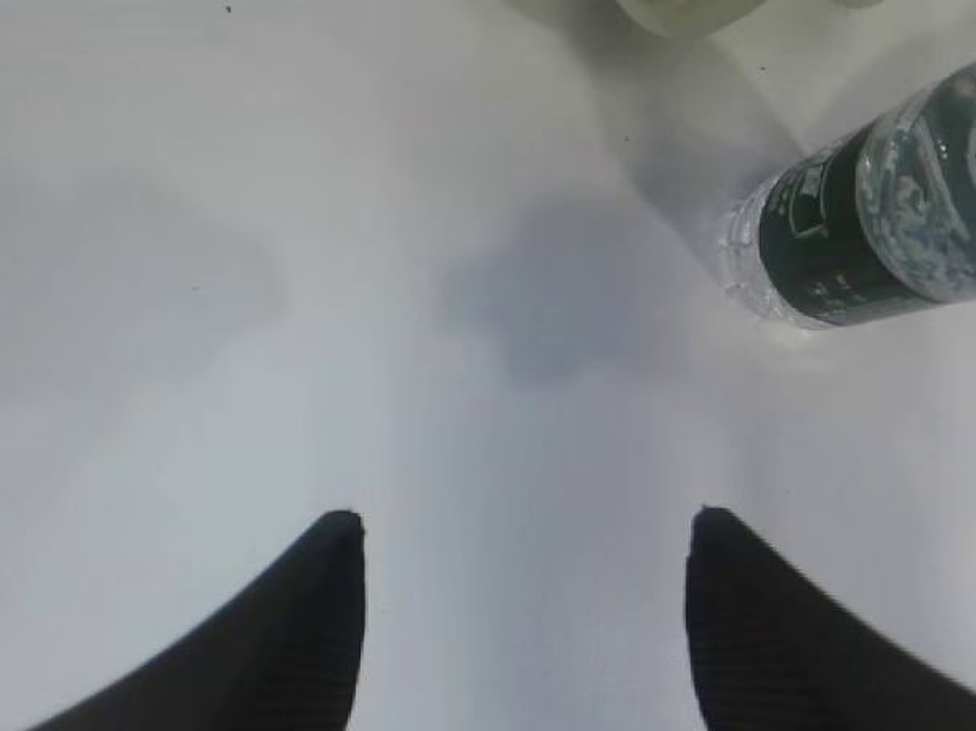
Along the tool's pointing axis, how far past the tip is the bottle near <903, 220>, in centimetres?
Roughly 9.0 centimetres

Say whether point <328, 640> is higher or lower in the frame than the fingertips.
Lower

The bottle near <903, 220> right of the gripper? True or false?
True

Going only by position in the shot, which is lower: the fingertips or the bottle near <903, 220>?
The fingertips

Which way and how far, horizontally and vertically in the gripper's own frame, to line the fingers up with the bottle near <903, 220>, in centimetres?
9.1 centimetres right, 3.5 centimetres up

